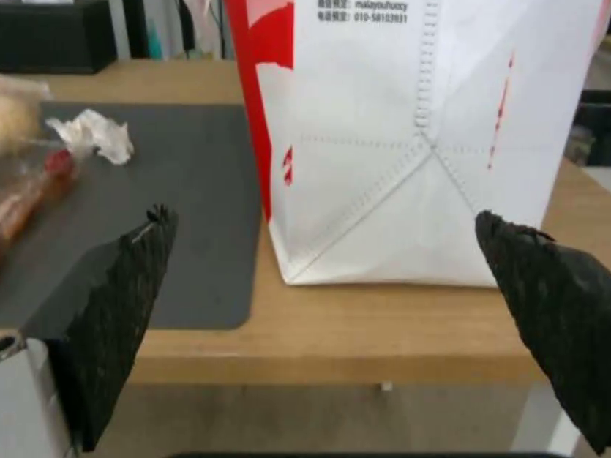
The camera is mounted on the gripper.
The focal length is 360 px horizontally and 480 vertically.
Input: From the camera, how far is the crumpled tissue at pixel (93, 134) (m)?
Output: 0.429 m
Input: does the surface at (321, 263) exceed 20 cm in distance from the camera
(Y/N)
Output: Y
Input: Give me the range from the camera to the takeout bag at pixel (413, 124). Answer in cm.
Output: 24.6 cm
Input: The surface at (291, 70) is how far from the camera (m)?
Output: 0.246 m
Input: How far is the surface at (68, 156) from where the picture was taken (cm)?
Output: 39.2 cm
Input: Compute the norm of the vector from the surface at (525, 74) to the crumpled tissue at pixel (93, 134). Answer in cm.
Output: 45.1 cm
